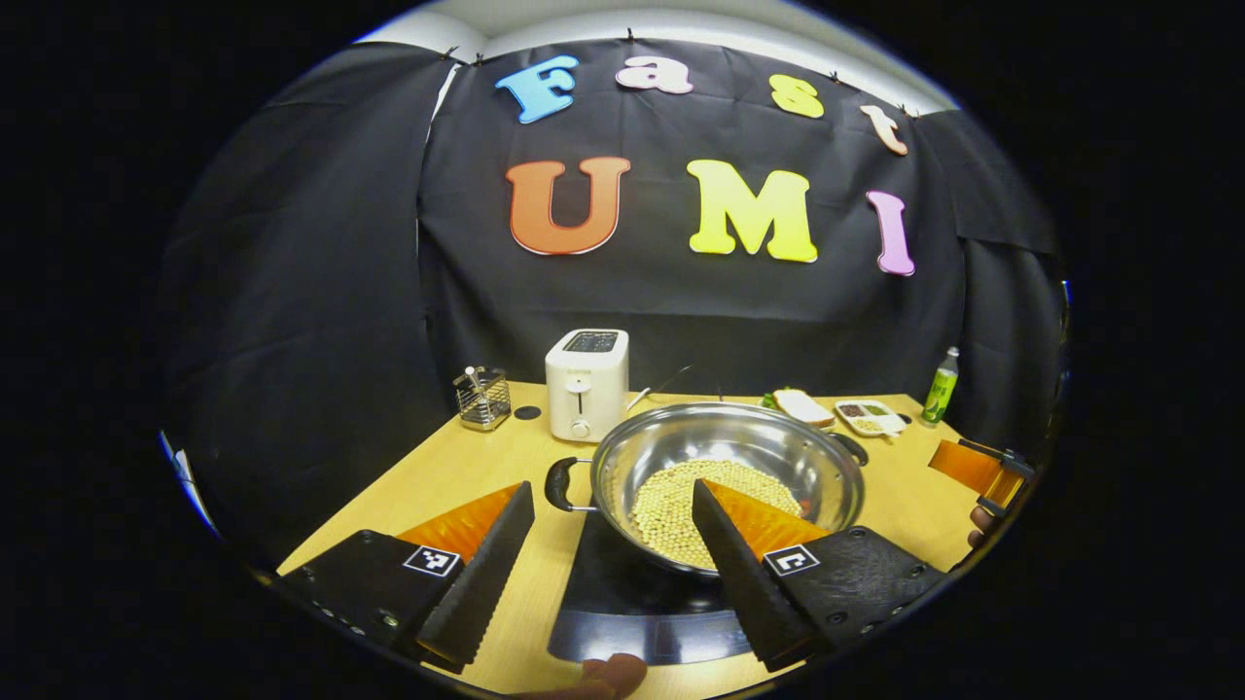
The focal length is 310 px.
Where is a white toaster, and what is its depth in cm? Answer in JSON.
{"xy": [586, 361], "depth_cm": 45.5}
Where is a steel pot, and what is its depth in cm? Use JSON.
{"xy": [745, 434], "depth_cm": 35.8}
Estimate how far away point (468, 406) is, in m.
0.488
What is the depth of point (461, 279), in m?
0.770
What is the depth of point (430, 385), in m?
0.784
